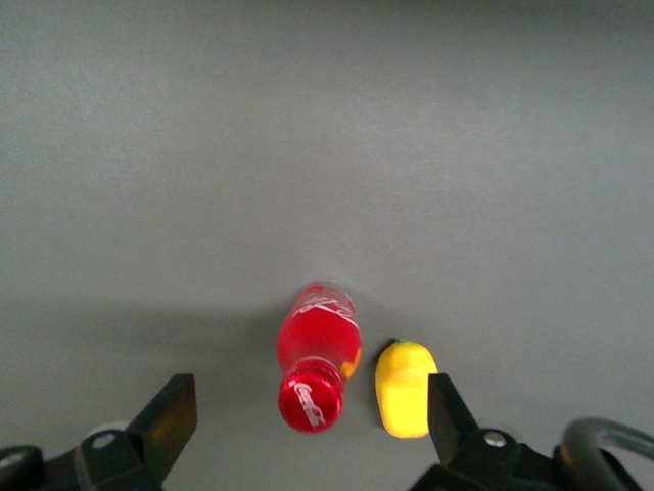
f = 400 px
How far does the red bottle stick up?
18.7cm

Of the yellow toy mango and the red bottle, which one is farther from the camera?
The yellow toy mango

